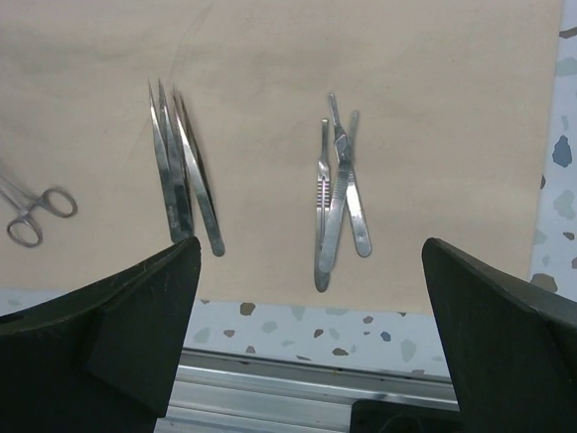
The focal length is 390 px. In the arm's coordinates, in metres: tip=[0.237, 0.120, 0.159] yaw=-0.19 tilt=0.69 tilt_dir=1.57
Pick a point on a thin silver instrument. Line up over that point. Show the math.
Thin silver instrument: pixel (25, 202)
Where the gripper would land: (343, 186)
Gap right in the image ~ -0.276 m
Gap up in the image ~ -0.020 m
Image right, in the arm's axes = (cos(yaw), sin(yaw)) = (cos(-0.19), sin(-0.19)) = (0.982, -0.189)
Image up, in the arm's axes = (-sin(yaw), cos(yaw)) = (0.189, 0.982)
Move = gap right * image right + gap up * image up = -0.276 * (0.982, -0.189) + (-0.020) * (0.189, 0.982) = (-0.275, 0.033) m
New position = tip + move = (0.237, 0.120) + (-0.275, 0.033) = (-0.038, 0.153) m
Length of the move = sqrt((-0.275)**2 + 0.033**2) = 0.277 m
Lined up before the move (within 0.02 m)? 0.277 >= 0.02, so no
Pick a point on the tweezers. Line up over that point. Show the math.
Tweezers: pixel (180, 164)
Where the gripper would land: (343, 186)
Gap right in the image ~ -0.126 m
Gap up in the image ~ 0.015 m
Image right, in the arm's axes = (cos(yaw), sin(yaw)) = (cos(-0.19), sin(-0.19)) = (0.982, -0.189)
Image up, in the arm's axes = (-sin(yaw), cos(yaw)) = (0.189, 0.982)
Move = gap right * image right + gap up * image up = -0.126 * (0.982, -0.189) + 0.015 * (0.189, 0.982) = (-0.121, 0.039) m
New position = tip + move = (0.237, 0.120) + (-0.121, 0.039) = (0.116, 0.159) m
Length of the move = sqrt((-0.121)**2 + 0.039**2) = 0.127 m
Lined up before the move (within 0.02 m)? 0.127 >= 0.02, so no
